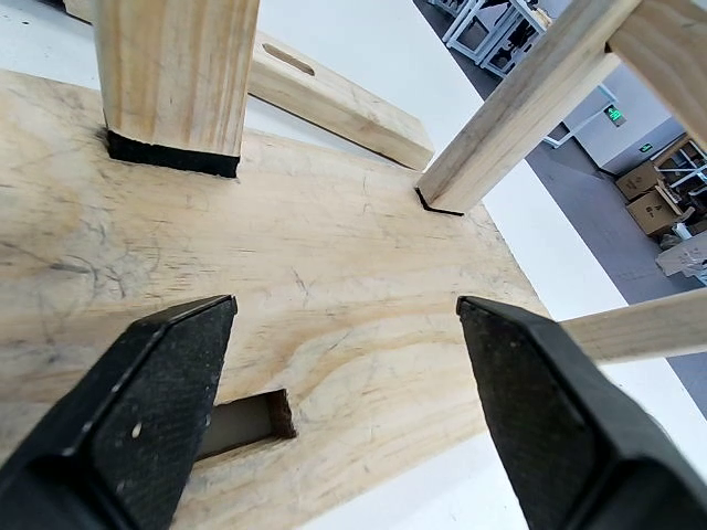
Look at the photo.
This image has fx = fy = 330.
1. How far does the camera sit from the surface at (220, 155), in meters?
0.13
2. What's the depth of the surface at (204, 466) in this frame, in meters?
0.09
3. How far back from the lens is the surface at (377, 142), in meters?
0.22
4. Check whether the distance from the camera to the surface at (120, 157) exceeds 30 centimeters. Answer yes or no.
no
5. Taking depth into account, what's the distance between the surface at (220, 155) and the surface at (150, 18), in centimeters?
4
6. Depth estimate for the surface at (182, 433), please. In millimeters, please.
72
